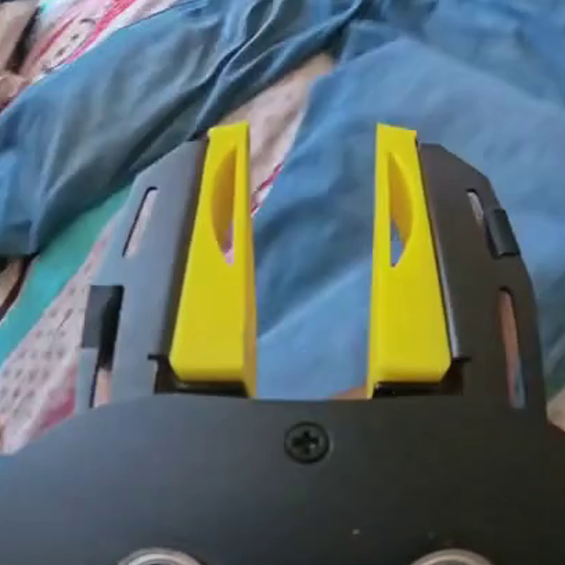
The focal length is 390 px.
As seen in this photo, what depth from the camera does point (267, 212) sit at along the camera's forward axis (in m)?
0.33

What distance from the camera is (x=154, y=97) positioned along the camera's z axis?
0.40 m

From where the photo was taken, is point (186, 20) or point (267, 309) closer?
point (267, 309)

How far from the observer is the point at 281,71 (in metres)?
0.36

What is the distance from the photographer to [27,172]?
1.480 ft

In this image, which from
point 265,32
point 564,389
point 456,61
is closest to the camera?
point 564,389

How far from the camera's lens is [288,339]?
294mm

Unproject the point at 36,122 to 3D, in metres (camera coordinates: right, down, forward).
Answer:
(-0.352, -0.195, 0.454)

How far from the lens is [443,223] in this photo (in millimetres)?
82

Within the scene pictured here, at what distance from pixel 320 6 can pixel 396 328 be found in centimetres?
40.8

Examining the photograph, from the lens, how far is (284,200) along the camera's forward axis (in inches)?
12.78

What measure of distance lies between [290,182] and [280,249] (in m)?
0.06

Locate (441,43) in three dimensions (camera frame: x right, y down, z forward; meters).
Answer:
(0.143, -0.202, 0.277)

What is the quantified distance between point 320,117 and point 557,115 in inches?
8.09

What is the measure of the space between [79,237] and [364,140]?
1.072 feet

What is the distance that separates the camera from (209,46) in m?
0.40

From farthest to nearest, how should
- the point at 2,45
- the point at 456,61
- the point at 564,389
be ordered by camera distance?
the point at 2,45 > the point at 456,61 > the point at 564,389

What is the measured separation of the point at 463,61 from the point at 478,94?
0.125 ft

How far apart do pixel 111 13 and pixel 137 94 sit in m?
0.32

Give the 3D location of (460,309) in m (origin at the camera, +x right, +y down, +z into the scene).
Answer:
(0.034, 0.007, 0.072)

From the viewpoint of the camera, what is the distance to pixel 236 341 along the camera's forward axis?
0.236 ft

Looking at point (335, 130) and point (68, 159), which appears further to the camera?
point (68, 159)

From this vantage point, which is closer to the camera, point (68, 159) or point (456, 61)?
point (456, 61)
